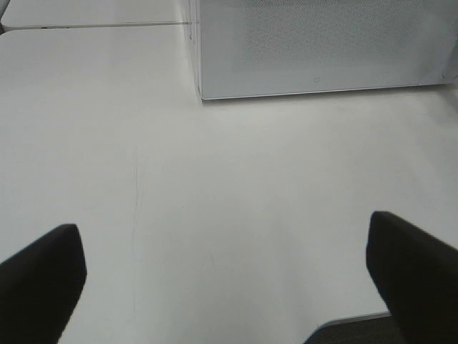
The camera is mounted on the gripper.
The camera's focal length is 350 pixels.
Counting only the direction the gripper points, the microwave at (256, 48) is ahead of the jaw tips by 38 centimetres.
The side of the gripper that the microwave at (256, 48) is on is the right.
